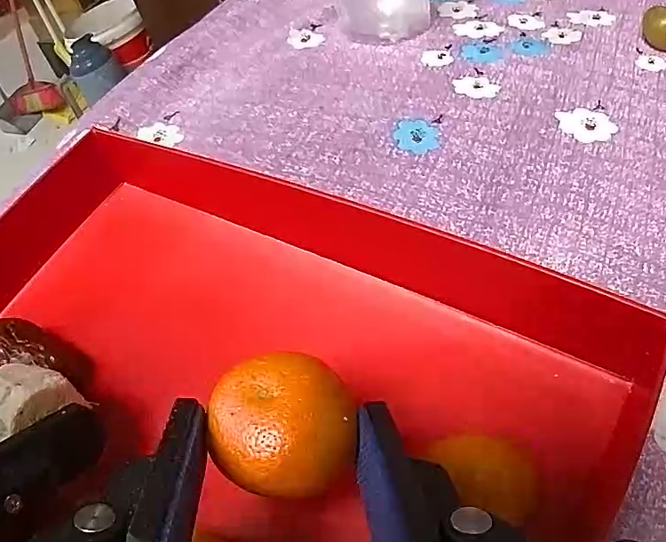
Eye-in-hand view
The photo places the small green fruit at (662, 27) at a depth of 22.2 cm.
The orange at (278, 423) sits 10.5 cm from the camera.
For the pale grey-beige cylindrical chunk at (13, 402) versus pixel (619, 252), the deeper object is pixel (619, 252).
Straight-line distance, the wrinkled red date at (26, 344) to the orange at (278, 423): 10.9 cm.
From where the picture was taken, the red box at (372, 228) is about 15.9 cm away.
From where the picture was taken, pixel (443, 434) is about 14.2 cm away.
